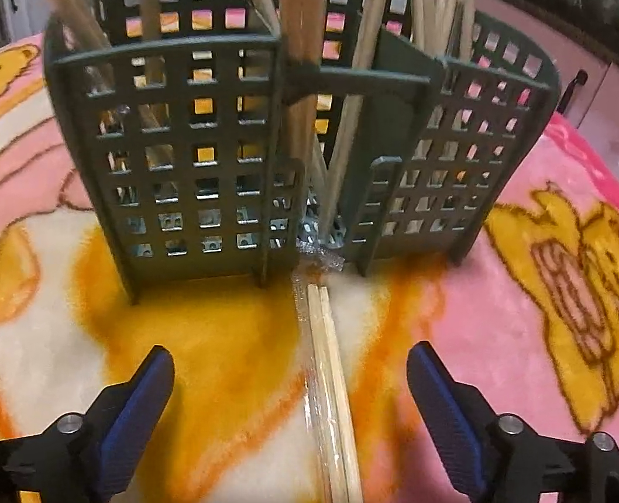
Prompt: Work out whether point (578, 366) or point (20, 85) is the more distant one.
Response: Point (20, 85)

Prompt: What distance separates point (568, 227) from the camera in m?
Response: 0.234 metres

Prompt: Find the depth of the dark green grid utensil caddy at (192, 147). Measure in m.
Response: 0.106 metres

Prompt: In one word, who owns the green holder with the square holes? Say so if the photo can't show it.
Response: Unknown

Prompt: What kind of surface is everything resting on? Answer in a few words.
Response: A colorful patterned fuzzy cloth

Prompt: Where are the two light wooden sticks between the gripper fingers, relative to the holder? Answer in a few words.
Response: In front of the holder

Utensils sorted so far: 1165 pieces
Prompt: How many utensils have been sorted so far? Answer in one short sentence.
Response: So far, 1165 pieces have been sorted.

